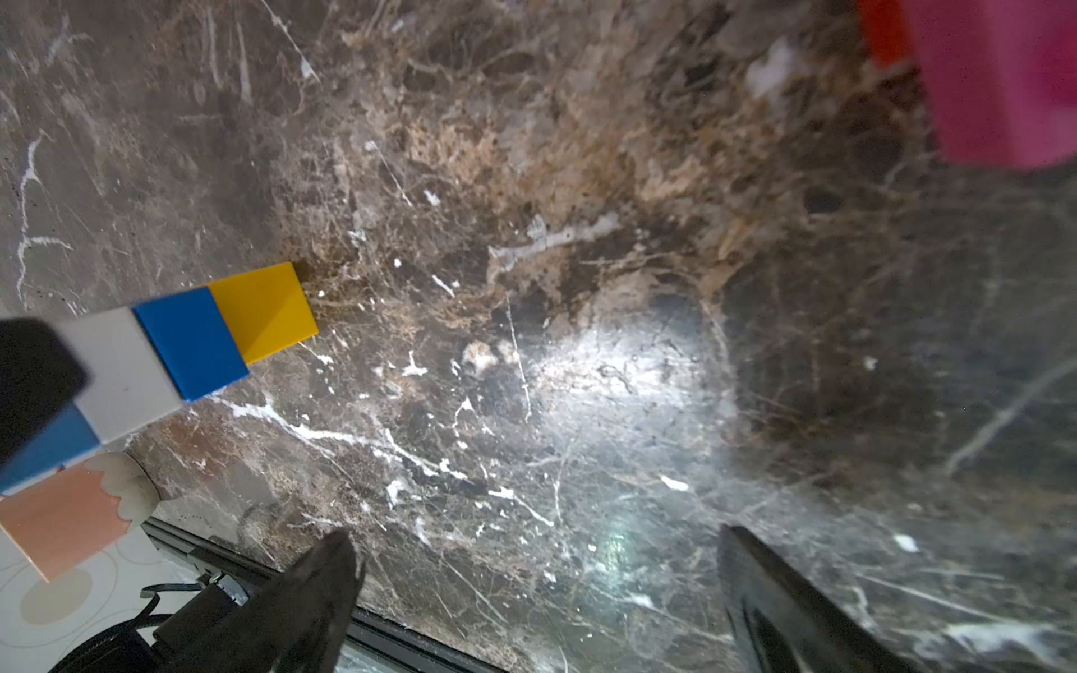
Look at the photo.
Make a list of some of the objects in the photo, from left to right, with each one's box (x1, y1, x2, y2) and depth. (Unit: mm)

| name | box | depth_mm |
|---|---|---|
| blue block | [132, 287, 248, 403] | 122 |
| yellow block | [208, 262, 319, 365] | 153 |

